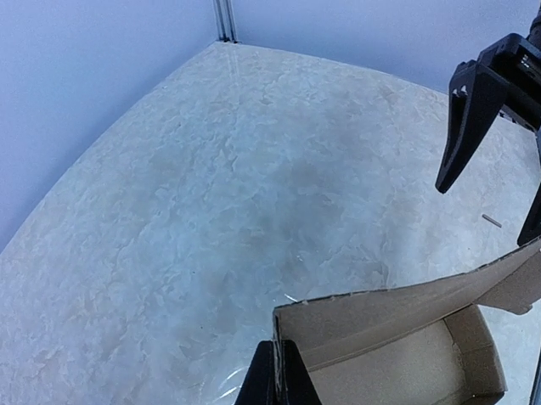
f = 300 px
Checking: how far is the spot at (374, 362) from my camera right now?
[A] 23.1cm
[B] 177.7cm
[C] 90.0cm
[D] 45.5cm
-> A
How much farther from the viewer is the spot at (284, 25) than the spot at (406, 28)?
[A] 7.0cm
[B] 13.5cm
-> B
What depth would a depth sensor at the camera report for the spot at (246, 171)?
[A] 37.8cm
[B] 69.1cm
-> A
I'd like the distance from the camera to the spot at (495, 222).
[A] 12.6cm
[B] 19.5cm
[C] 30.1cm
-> C
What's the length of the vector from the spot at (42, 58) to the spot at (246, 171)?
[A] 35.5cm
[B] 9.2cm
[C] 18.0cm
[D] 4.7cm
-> A
